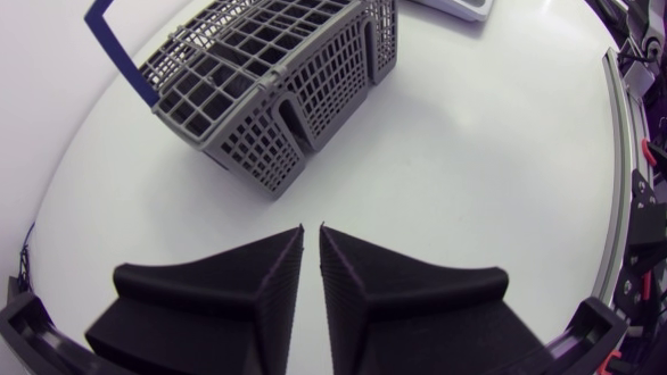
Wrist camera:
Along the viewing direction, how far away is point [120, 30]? ~33.7 cm.
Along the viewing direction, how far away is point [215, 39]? ~15.1 cm.
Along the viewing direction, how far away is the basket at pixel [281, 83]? ~14.4 cm.
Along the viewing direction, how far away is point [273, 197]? ~22.3 cm.
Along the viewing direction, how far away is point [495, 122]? ~22.9 cm.
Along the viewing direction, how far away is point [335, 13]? ~15.4 cm.
